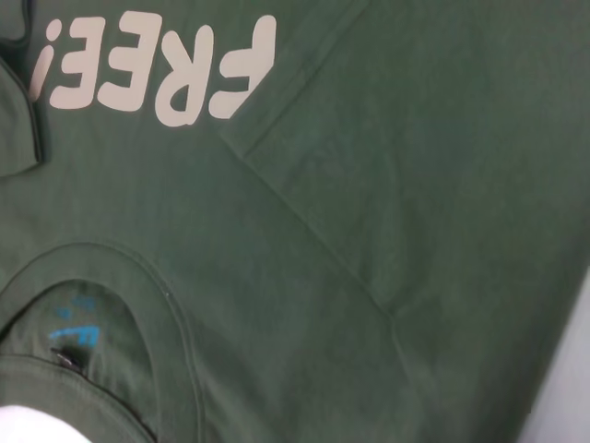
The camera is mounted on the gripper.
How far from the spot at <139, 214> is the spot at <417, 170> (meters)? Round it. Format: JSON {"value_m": 0.15}
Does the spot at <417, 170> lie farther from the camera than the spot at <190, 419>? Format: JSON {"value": false}
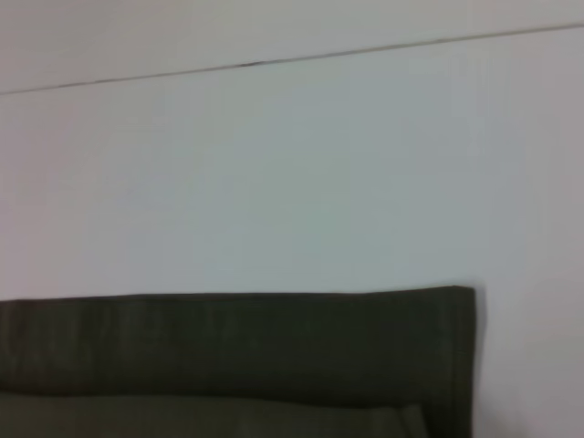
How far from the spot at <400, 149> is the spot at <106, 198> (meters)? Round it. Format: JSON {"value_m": 0.18}
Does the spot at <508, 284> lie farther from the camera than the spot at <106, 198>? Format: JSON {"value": false}
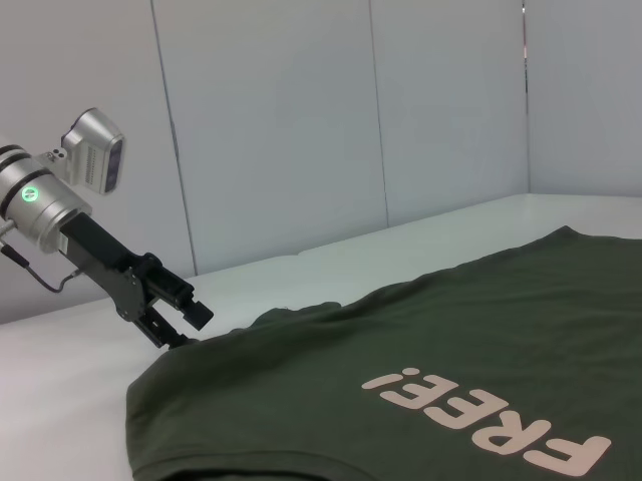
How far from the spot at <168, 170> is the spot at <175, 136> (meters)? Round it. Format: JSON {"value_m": 0.05}
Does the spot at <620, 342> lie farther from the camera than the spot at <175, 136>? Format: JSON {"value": false}
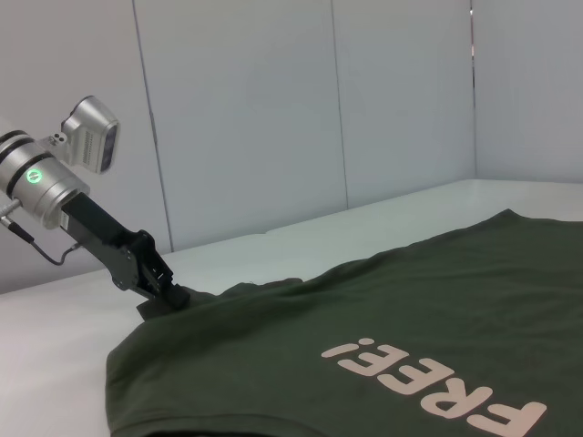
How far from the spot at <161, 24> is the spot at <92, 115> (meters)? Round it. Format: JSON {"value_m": 0.36}
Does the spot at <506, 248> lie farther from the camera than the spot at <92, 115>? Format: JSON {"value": true}
